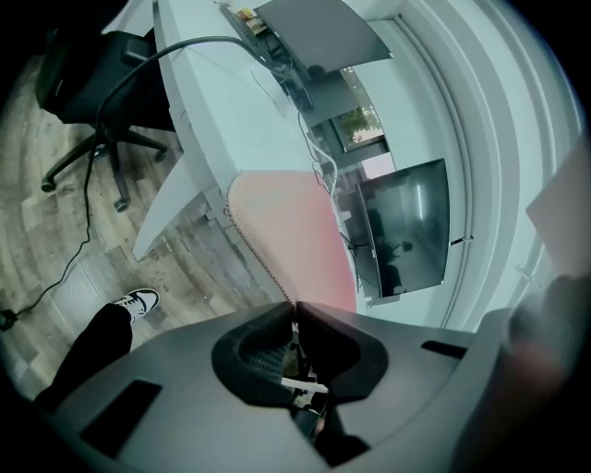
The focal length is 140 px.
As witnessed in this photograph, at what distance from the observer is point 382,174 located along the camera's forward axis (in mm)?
794

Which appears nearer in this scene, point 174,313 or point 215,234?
point 174,313

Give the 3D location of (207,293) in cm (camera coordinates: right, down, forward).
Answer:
(-51.7, 34.5, 71.0)

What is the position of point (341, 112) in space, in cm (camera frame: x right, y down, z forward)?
(19.3, -51.6, 46.3)

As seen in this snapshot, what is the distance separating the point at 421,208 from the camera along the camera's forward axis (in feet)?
1.403

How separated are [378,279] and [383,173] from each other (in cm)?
67.1

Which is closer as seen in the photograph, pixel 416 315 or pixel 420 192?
pixel 420 192

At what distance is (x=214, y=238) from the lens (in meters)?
0.850

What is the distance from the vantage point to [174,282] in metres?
0.566

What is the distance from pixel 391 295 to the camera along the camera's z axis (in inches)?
25.46

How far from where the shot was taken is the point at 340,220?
66.1 cm

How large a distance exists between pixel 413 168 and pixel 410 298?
3.076 feet

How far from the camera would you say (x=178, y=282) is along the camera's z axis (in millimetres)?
587

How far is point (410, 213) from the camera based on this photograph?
452mm

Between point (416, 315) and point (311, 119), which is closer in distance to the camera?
point (311, 119)

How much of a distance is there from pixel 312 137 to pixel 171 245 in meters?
1.089

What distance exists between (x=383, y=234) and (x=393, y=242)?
0.063 metres
